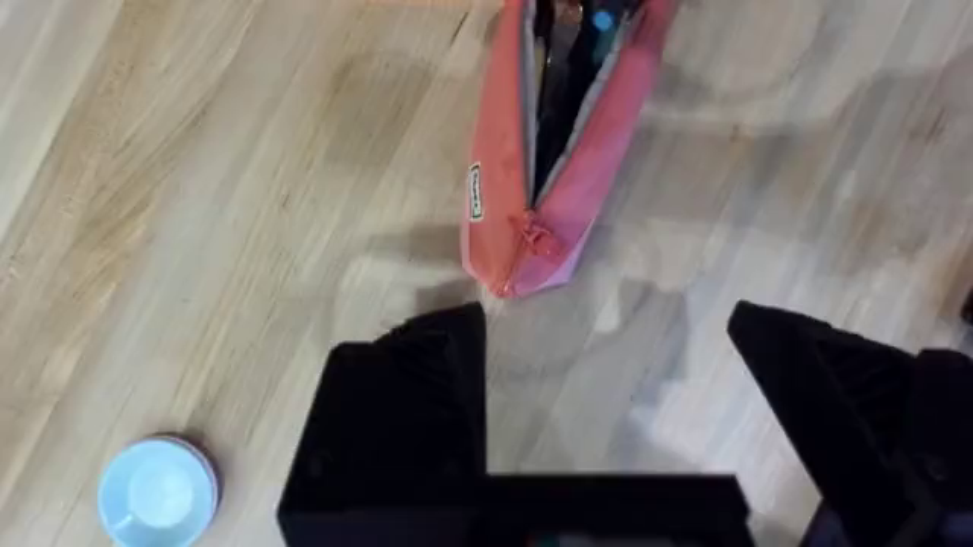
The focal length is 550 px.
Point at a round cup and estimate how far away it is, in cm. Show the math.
Pixel: (157, 490)
Edges: (98, 490), (219, 490)
Span in pixels = 219 − 98 = 121 px
Real span ≈ 8.3 cm
Depth = focal length × real span / span in pixels = 550 × 8.3 / 121 = 37.7 cm
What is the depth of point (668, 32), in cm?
39.7
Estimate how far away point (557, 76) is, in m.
0.364
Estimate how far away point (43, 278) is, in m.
0.400
